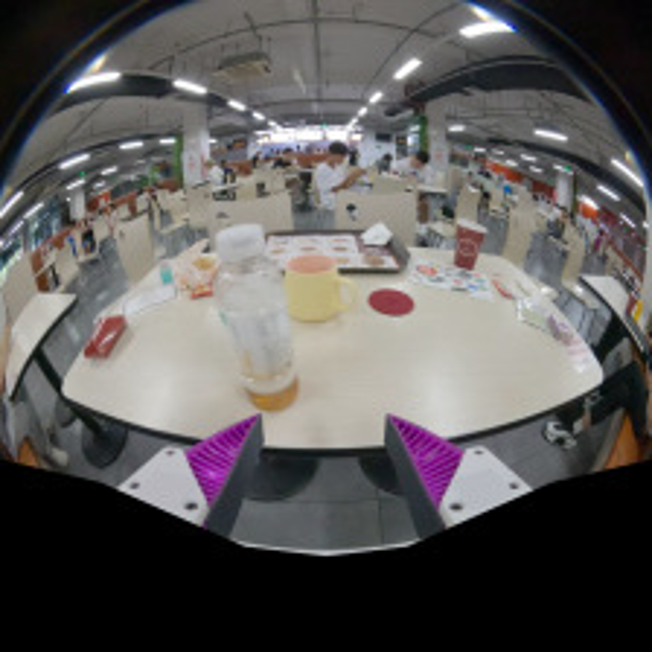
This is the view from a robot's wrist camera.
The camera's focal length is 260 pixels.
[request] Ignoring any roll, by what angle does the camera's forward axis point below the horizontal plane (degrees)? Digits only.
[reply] 39
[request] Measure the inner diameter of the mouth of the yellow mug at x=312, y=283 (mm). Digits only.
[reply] 75
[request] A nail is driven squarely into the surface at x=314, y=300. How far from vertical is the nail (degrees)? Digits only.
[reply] 84
